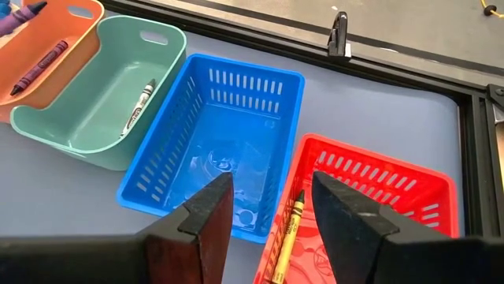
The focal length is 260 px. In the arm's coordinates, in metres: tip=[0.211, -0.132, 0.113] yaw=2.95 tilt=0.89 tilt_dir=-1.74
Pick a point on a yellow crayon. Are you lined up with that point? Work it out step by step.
Yellow crayon: at (287, 236)
Where the gripper would land if it went straight down: (270, 221)
Error right in the image ≈ 0.015 m
Error up in the image ≈ -0.001 m
Image right, in the arm's axes = (cos(yaw), sin(yaw)) = (cos(2.95), sin(2.95)) = (-0.982, 0.190)
Image up, in the arm's axes = (-sin(yaw), cos(yaw)) = (-0.190, -0.982)
Move = error right * image right + error up * image up = 0.015 * (-0.982, 0.190) + (-0.001) * (-0.190, -0.982) = (-0.015, 0.004) m
Target = tip + move = (0.211, -0.132) + (-0.015, 0.004) = (0.196, -0.128) m
Length of the move = sqrt((-0.015)^2 + 0.004^2) = 0.016 m
Lined up (within 0.02 m)? 0.016 < 0.02, so yes
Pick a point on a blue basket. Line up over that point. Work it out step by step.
Blue basket: at (228, 135)
Where the gripper would land if it went straight down: (270, 221)
Error right in the image ≈ -0.038 m
Error up in the image ≈ 0.100 m
Image right, in the arm's axes = (cos(yaw), sin(yaw)) = (cos(2.95), sin(2.95)) = (-0.982, 0.190)
Image up, in the arm's axes = (-sin(yaw), cos(yaw)) = (-0.190, -0.982)
Move = error right * image right + error up * image up = -0.038 * (-0.982, 0.190) + 0.100 * (-0.190, -0.982) = (0.018, -0.105) m
Target = tip + move = (0.211, -0.132) + (0.018, -0.105) = (0.229, -0.237) m
Length of the move = sqrt(0.018^2 + (-0.105)^2) = 0.107 m
Lined up before the move (within 0.02 m)? 0.107 >= 0.02, so no
